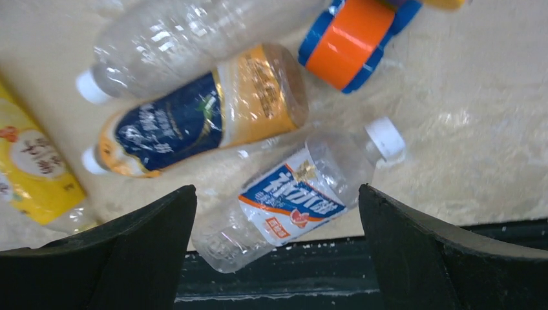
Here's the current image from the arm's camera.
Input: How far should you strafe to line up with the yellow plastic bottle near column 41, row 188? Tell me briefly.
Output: 241 mm to the left.
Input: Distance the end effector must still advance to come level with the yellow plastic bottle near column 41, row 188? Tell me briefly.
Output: 90 mm more.
